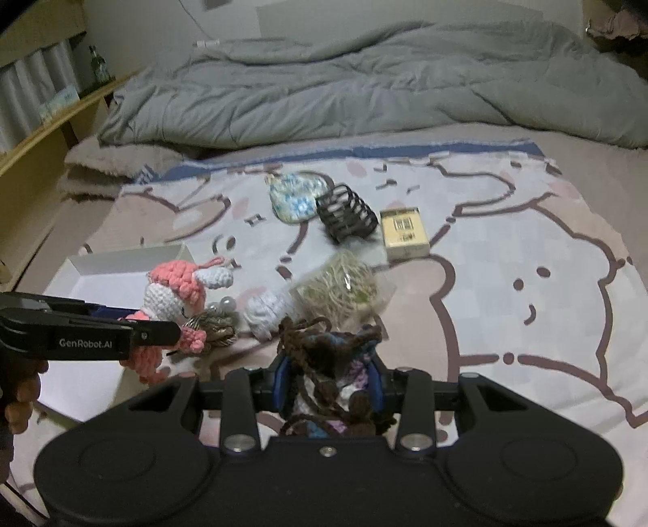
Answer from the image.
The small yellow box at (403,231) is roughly 0.052 m across.
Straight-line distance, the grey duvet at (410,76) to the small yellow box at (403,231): 0.520 m.
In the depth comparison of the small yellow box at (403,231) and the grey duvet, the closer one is the small yellow box.
